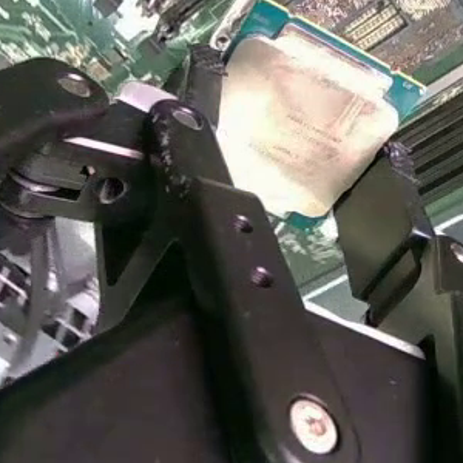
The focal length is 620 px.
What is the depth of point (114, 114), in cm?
11.3
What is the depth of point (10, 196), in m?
0.10
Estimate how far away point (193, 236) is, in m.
0.08
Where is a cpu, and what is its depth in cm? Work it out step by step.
Pixel: (307, 113)
Edges: (223, 77), (369, 161)
Apparent size = √((369 - 223)² + (161 - 77)²) = 168 px
True size ≈ 4.1 cm
Distance from the camera = focal length × true size / apparent size = 620 × 4.1 / 168 = 15.1 cm
